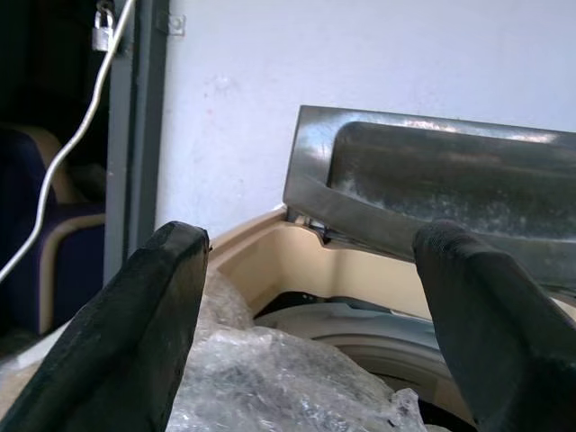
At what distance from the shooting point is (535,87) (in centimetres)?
52.9

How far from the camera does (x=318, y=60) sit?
625 mm

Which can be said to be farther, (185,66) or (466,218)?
(185,66)

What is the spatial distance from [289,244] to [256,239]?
64mm

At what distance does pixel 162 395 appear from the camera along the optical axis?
0.069 m

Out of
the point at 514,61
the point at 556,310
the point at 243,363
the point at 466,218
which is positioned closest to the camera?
the point at 556,310

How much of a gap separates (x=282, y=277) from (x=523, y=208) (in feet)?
0.949

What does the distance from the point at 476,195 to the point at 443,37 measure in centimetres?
28.5

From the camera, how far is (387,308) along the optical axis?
0.463 metres

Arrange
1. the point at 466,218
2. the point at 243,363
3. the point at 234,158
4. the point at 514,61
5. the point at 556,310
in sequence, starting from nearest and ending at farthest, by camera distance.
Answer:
the point at 556,310, the point at 243,363, the point at 466,218, the point at 514,61, the point at 234,158

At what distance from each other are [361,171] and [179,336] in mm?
415

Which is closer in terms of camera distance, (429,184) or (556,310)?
(556,310)

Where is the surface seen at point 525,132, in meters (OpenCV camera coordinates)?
(0.286, -0.093, 0.438)

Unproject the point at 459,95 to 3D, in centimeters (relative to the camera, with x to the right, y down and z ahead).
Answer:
(26.5, -17.7, 56.2)

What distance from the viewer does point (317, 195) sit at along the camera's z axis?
47.1 cm

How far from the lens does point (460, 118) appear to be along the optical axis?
22.29 inches

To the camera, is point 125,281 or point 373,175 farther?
point 373,175

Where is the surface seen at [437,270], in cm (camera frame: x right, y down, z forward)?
(3.7, 1.5, 8.9)

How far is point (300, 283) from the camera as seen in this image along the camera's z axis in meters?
0.471

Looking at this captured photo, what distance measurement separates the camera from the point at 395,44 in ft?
1.921

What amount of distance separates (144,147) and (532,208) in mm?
643

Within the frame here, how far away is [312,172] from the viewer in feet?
1.562

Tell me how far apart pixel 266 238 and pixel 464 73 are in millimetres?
403
